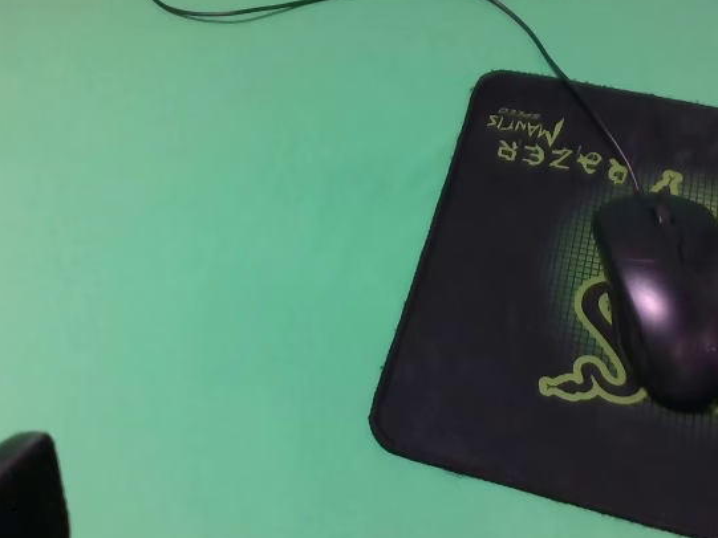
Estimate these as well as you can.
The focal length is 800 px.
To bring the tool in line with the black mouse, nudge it right.
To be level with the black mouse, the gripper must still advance 224 mm.
